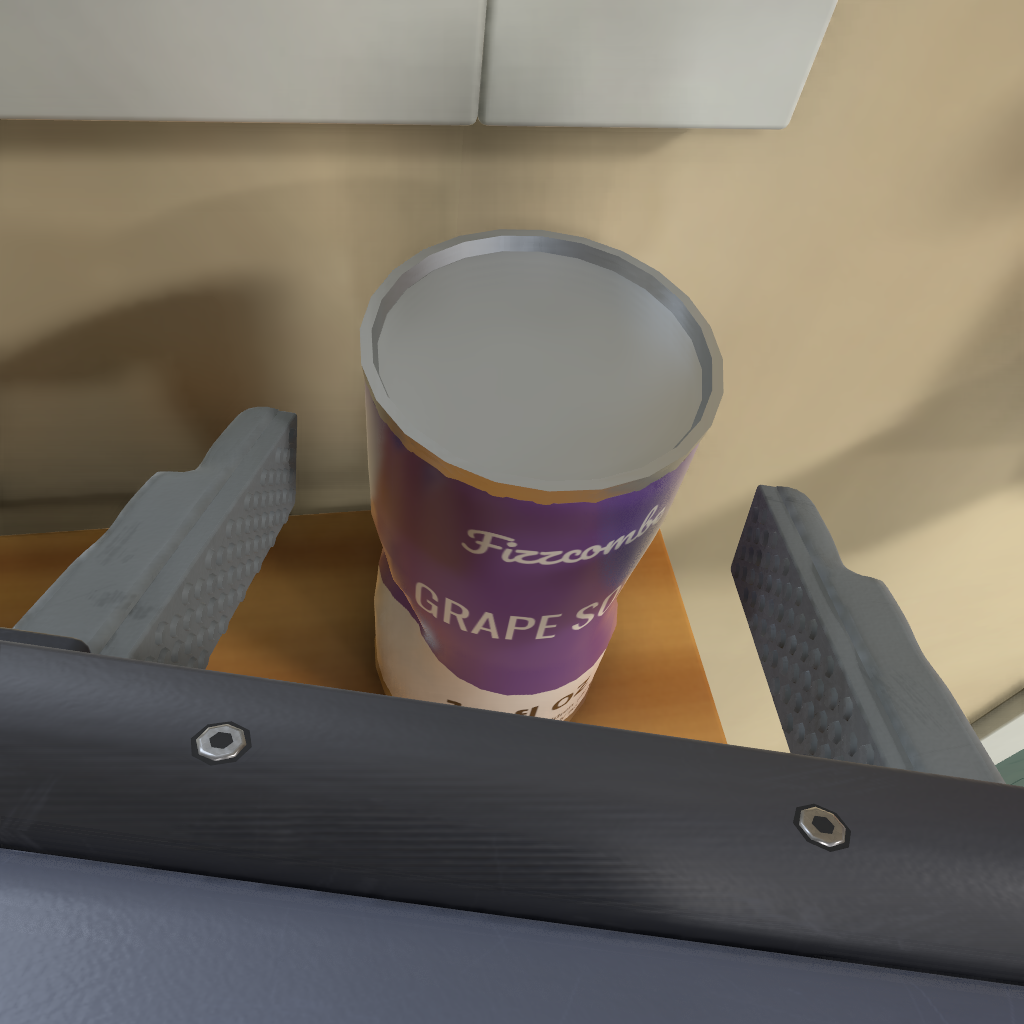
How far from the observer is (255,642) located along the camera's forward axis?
0.244 m

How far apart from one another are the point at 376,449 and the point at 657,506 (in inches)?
2.05

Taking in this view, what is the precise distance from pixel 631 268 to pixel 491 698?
10.4 centimetres

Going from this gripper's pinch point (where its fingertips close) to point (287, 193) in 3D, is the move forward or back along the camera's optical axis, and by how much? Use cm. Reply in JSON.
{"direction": "forward", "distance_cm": 3.7}

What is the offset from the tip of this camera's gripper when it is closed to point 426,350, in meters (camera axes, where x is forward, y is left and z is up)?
(-0.011, 0.017, 0.025)

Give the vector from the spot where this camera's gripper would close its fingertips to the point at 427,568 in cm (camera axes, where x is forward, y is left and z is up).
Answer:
(0.1, 1.8, -1.5)

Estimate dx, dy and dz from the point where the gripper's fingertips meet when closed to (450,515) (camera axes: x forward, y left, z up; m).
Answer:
(-0.017, 0.013, -0.004)

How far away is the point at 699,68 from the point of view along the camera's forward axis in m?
0.173

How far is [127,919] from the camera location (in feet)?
0.179

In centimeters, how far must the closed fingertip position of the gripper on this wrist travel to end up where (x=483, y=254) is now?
4.9

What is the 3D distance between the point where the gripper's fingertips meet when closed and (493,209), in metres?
0.088

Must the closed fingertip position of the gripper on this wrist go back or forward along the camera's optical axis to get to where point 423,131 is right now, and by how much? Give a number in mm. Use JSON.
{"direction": "forward", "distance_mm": 29}

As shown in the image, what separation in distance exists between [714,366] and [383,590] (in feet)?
0.348

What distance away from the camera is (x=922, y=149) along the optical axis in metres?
0.220

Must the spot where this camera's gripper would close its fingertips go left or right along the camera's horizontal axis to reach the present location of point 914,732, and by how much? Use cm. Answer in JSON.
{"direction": "right", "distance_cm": 4.7}

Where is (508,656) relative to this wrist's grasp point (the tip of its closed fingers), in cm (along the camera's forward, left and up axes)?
(2.0, 0.3, -3.5)

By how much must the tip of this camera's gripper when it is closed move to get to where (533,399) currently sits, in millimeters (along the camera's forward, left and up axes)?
(-15, -2, 16)

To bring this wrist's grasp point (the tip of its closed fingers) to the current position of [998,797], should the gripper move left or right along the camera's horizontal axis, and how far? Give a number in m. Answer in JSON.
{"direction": "right", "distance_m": 0.042}

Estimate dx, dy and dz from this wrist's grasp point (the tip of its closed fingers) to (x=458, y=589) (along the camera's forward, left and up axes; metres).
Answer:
(0.001, 0.012, -0.019)

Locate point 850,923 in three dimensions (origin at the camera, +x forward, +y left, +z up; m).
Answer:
(0.063, -0.025, -0.031)
